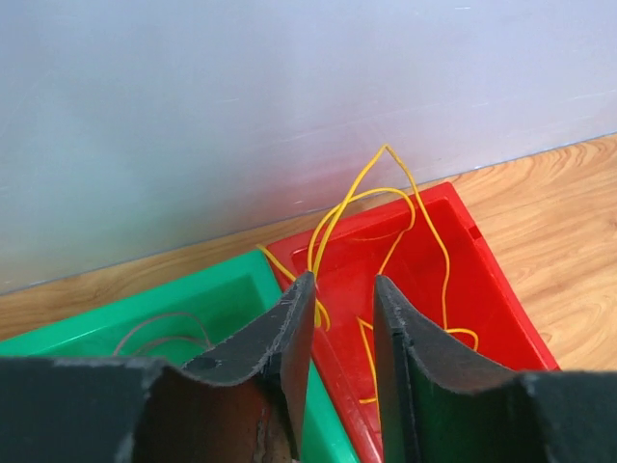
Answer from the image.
Next: the surface at (222, 60) or the surface at (249, 329), which is closer to the camera? Depth-wise, of the surface at (222, 60) and the surface at (249, 329), the nearer is the surface at (249, 329).
Tell me if the surface at (538, 224) is farther away than the green bin located at (220, 294). Yes or no? Yes
Find the red bin. Give the pixel, then the depth in cm. (495, 299), 22.8 centimeters
depth of the surface at (357, 131) In camera coordinates, the surface at (357, 131) has a depth of 21.9 centimeters.
